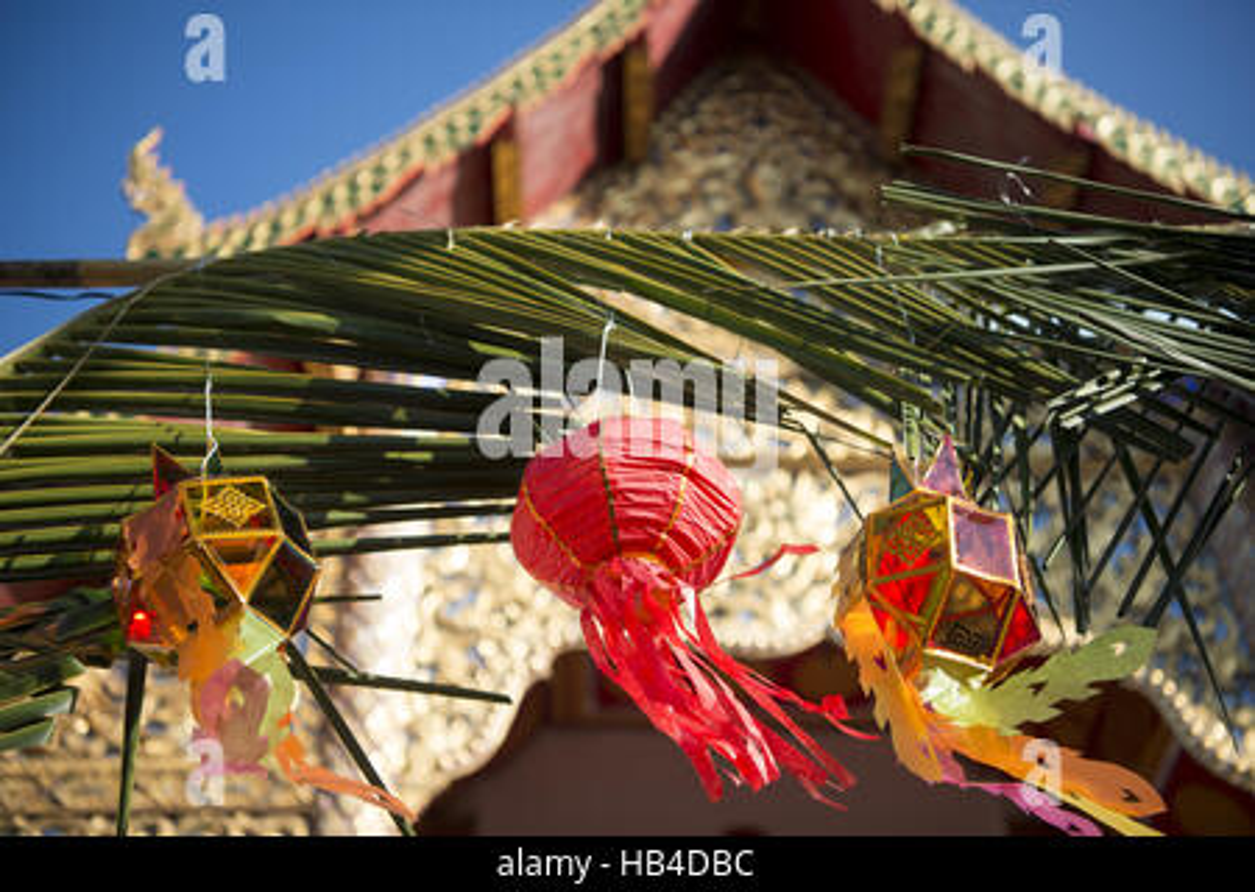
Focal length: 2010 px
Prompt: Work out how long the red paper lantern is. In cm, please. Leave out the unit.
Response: 47

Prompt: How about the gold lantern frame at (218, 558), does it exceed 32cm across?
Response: No.

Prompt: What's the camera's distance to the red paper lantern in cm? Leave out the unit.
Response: 213

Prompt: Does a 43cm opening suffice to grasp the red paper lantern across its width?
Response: Yes.

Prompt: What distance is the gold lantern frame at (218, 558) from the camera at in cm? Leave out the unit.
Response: 199

